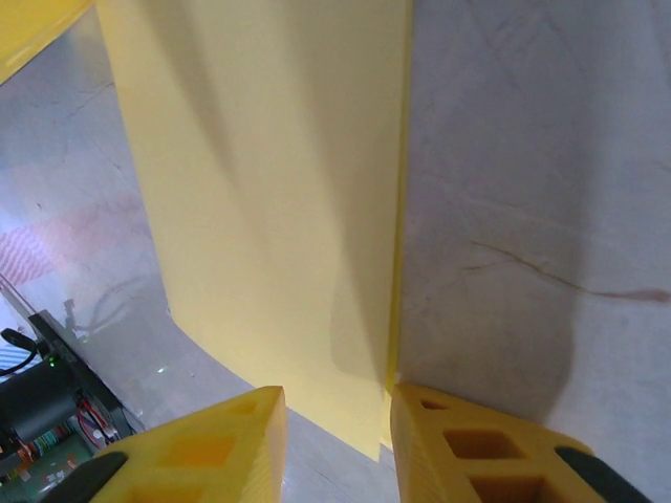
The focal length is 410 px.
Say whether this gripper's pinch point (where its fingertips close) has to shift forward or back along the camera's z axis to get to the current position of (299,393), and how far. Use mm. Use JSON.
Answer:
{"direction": "forward", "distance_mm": 32}

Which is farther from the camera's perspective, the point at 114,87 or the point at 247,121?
the point at 114,87

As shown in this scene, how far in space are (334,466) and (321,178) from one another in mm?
97

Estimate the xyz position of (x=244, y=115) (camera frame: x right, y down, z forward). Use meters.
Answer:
(-0.019, -0.030, 0.089)

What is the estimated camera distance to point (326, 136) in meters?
0.076

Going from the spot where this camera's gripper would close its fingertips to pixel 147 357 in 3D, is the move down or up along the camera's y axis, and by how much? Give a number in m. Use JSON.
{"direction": "down", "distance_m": 0.023}

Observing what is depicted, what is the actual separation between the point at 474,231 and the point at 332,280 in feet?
0.121

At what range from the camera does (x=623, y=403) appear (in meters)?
0.061

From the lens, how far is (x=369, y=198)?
0.249 feet

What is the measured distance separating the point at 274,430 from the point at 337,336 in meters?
0.028

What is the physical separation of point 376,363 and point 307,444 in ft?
0.199

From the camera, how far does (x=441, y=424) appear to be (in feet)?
0.233

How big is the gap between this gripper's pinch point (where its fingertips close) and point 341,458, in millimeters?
44

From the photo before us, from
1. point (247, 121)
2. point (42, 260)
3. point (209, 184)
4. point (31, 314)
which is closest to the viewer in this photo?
point (247, 121)

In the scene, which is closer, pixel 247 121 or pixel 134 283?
pixel 247 121

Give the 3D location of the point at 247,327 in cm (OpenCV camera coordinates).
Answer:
(-2.6, 2.3, 12.9)

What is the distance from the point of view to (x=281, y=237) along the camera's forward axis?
0.099 m

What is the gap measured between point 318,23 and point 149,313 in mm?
161

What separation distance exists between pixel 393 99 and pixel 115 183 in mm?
125

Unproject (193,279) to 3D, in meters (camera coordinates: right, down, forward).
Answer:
(-0.047, 0.009, 0.141)

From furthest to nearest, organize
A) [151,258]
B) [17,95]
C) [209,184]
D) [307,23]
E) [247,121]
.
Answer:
[17,95], [151,258], [209,184], [247,121], [307,23]

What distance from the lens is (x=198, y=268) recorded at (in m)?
0.135

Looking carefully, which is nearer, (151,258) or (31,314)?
(151,258)

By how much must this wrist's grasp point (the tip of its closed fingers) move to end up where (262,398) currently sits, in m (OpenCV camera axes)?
(-0.015, -0.006, -0.010)

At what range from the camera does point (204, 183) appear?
0.363ft

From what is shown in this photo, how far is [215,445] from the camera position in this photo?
0.237 ft

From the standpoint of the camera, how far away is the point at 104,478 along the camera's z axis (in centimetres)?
5.9
